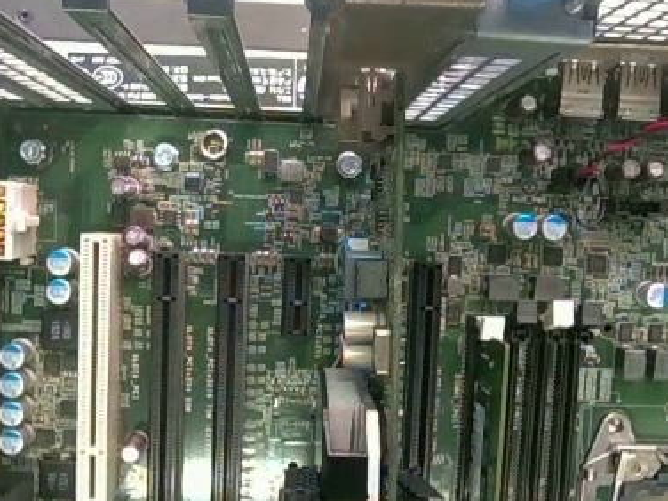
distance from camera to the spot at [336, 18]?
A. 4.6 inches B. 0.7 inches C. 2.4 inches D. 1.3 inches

A

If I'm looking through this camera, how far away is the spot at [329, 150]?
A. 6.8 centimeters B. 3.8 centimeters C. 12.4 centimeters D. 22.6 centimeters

D

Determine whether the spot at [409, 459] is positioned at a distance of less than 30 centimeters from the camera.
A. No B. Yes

B

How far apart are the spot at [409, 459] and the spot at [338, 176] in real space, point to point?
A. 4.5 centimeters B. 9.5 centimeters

B

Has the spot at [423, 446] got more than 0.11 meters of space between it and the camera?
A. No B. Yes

B

